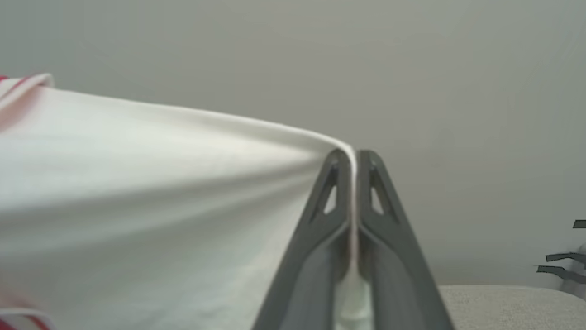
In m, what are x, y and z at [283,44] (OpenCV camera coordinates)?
(-0.013, -0.156, 0.518)

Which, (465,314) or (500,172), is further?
(500,172)

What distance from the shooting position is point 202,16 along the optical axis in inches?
20.23

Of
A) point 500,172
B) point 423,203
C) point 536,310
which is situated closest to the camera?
point 536,310

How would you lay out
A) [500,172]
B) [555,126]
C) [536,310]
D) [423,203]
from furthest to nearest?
[423,203] → [500,172] → [555,126] → [536,310]

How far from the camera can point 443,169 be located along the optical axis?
0.599 metres

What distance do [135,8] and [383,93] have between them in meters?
0.341

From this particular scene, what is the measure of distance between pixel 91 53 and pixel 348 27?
35.8 centimetres

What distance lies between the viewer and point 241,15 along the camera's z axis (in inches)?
19.80

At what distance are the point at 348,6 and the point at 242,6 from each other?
13.2 cm

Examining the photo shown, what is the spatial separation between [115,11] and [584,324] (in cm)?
68.6

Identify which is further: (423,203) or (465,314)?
(423,203)

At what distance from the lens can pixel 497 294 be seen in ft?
1.609

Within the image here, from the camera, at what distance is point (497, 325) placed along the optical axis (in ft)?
1.467

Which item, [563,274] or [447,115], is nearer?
[447,115]

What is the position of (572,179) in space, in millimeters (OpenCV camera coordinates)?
(423, 25, 572)

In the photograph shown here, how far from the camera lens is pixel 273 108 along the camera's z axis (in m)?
0.583

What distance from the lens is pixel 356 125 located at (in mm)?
576

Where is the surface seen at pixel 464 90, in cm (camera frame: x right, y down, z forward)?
(23.0, -9.8, 51.3)

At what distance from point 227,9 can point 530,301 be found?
1.690ft

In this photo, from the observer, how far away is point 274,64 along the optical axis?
0.538 m

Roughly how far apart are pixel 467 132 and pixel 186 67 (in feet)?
1.328

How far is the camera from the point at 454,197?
629mm
